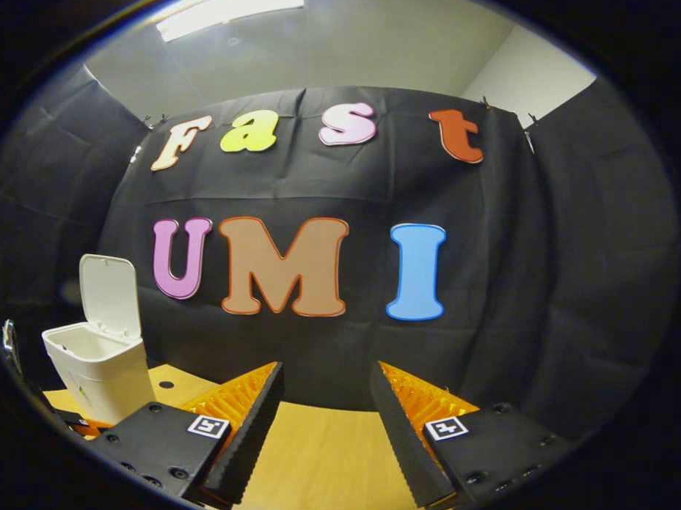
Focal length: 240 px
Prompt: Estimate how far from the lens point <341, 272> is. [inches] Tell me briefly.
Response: Its depth is about 24 in.

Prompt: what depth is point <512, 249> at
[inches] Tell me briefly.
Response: Somewhere near 23 in.

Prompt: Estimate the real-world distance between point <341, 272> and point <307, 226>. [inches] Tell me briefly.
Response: I'd say 7 in.

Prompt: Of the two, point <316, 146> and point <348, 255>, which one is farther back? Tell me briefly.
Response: Point <316, 146>.

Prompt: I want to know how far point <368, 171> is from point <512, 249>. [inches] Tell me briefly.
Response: Best guess: 20 in.

